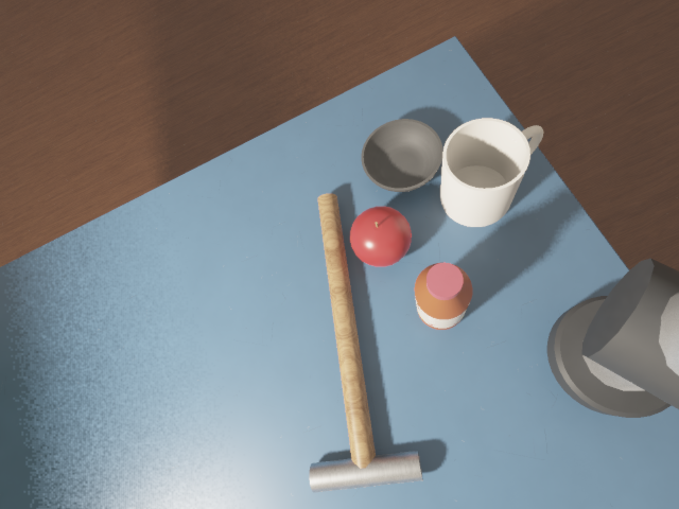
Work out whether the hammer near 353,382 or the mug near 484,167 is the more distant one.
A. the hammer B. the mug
B. the mug
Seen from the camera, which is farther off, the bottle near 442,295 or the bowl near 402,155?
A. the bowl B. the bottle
A. the bowl
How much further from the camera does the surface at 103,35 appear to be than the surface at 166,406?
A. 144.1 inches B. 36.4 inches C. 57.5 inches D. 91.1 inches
C. 57.5 inches
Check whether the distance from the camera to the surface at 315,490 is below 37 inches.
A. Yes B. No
A. Yes
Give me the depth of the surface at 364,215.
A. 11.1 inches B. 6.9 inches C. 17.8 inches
C. 17.8 inches
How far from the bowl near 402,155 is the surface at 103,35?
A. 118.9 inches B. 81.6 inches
B. 81.6 inches
